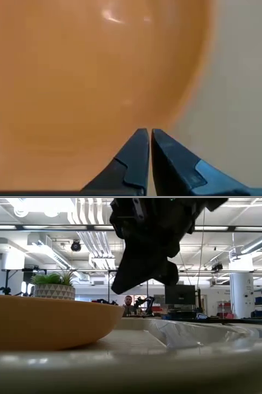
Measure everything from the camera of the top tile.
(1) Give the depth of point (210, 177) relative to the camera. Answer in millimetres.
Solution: ~64 mm
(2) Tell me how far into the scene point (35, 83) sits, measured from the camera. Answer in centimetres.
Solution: ~19.2 cm
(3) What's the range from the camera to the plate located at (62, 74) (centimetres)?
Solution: ~18.9 cm
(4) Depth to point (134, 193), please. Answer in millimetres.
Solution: ~36 mm
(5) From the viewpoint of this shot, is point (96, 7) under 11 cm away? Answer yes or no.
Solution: No
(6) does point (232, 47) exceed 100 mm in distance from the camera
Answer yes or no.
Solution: Yes
